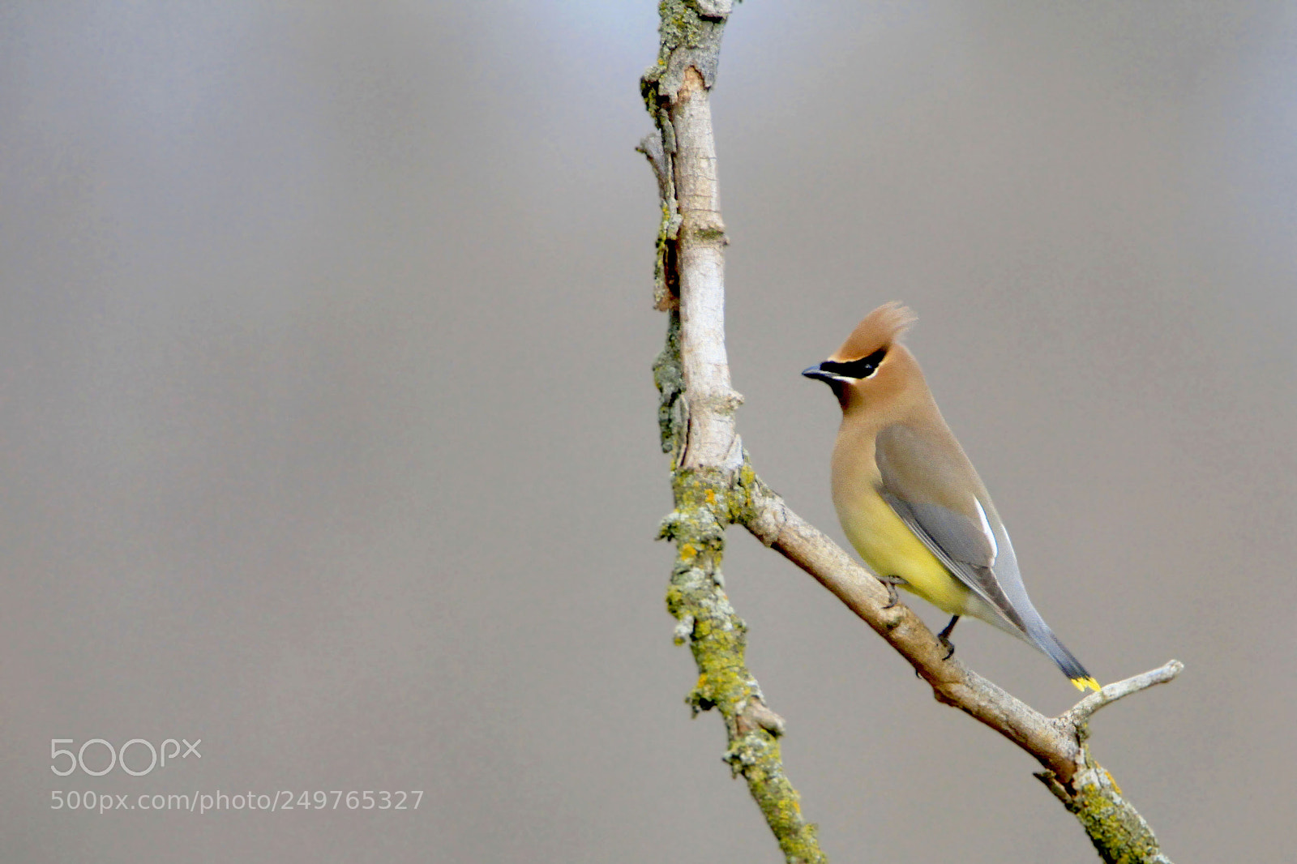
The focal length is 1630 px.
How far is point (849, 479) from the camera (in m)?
0.612
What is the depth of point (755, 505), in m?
0.514
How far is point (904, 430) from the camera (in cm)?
60.8
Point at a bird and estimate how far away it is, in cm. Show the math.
Pixel: (922, 492)
Edge pixels: (841, 348), (1078, 686)
Apparent size = √((1078 - 841)² + (686 - 348)²) = 413 px
True size ≈ 15.3 cm
Distance from the camera = focal length × true size / apparent size = 1630 × 15.3 / 413 = 60.4 cm
